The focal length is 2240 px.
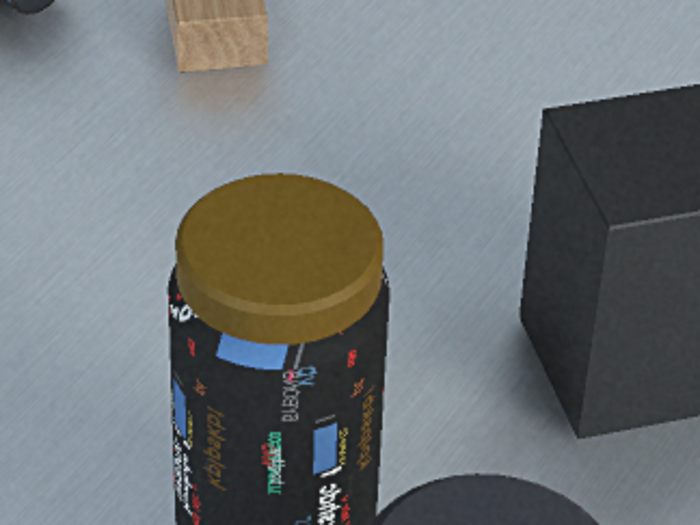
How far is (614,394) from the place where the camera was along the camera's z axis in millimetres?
730

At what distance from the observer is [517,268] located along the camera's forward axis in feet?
2.626

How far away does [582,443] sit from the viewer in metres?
0.740

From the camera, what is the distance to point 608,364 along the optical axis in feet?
2.357

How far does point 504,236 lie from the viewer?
81.3 cm

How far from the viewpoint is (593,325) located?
70.5 centimetres

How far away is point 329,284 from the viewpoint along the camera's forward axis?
23.51 inches

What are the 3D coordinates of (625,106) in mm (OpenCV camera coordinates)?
(88, -50, 718)

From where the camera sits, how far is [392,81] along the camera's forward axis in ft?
2.876

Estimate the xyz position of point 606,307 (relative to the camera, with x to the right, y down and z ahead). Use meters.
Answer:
(0.080, 0.014, 0.700)

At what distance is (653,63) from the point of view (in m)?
0.890
